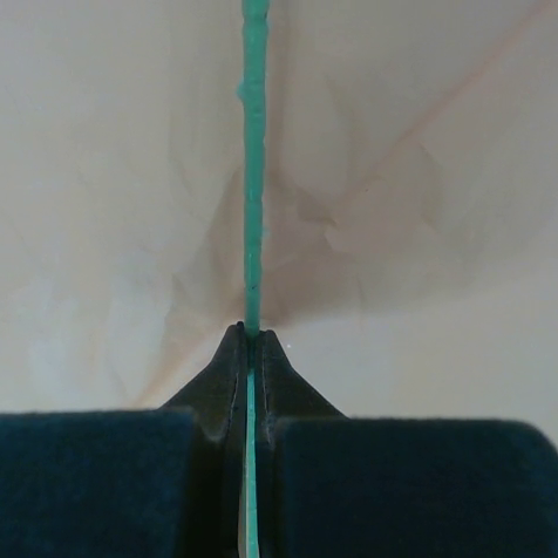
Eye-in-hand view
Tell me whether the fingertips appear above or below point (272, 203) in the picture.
Below

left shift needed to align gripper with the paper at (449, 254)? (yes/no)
No

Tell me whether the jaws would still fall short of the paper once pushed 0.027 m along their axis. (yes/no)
No

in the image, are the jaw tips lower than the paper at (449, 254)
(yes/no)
Yes

